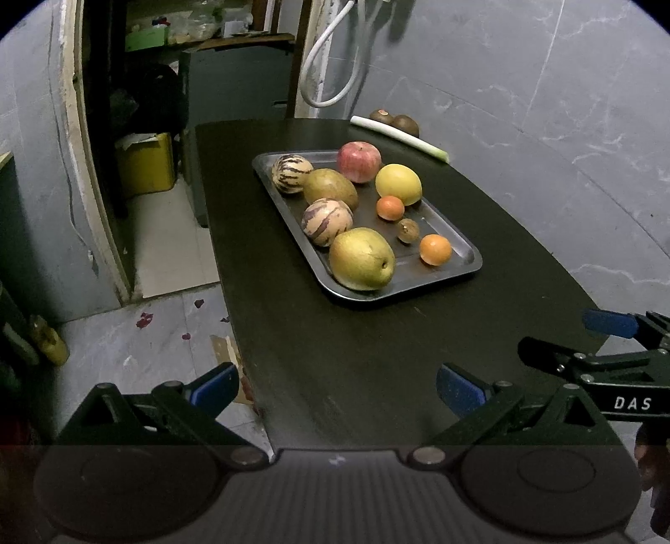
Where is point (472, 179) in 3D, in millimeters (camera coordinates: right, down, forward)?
(260, -210, 545)

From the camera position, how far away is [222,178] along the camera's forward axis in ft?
1.274

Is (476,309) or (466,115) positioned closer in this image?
(476,309)

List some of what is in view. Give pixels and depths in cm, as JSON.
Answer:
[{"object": "metal tray", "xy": [469, 268], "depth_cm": 32.2}, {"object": "yellow citrus", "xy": [398, 184], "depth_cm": 37.2}, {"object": "red apple", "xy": [359, 161], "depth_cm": 39.4}, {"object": "small brown fruit", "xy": [407, 230], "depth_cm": 33.4}, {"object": "white leek", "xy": [398, 137], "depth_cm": 61.3}]

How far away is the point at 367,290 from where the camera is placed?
25.6 cm

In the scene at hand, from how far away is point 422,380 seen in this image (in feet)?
0.762

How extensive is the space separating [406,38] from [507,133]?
15.01 inches

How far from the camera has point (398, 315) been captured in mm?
276

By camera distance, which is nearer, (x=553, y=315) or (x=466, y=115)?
(x=553, y=315)

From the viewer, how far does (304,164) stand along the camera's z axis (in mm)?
351

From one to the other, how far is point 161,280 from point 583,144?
1.401 metres

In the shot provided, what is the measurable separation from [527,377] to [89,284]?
1.270 meters

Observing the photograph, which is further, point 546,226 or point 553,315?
point 546,226

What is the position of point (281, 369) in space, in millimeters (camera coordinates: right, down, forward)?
(-42, 60, 218)

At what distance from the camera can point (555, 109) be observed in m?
0.340

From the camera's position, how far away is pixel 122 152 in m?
1.248

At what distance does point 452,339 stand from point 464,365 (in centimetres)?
2.8

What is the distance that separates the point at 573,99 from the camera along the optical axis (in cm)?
30.4
